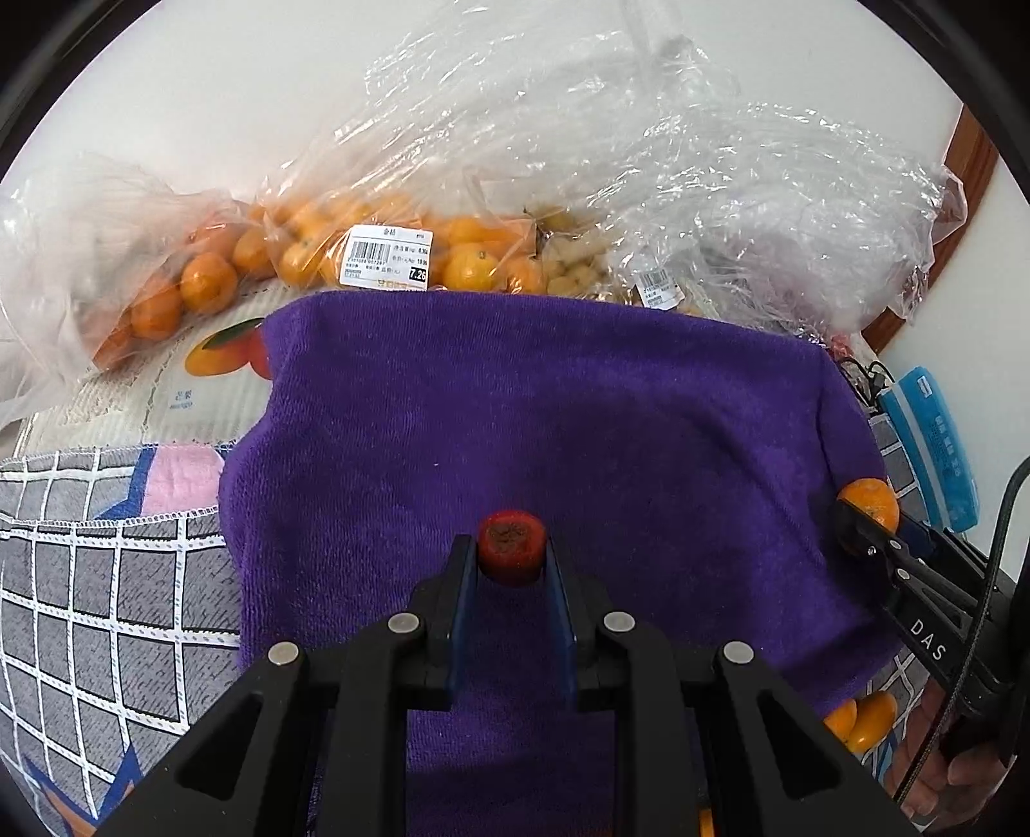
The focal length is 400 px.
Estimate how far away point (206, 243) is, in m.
0.172
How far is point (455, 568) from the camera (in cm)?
9.7
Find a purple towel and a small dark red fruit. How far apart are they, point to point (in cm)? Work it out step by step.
Purple towel: at (688, 454), depth ≈ 18.4 cm
Small dark red fruit: at (513, 539), depth ≈ 11.3 cm
Difference across the image ≈ 9.1 cm
Depth difference = 18.4 − 11.3 = 7.1 cm
Straight-line distance = √(difference across the image² + depth difference²) = √(9.1² + 7.1²) = 11.5 cm
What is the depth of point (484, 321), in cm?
17.1
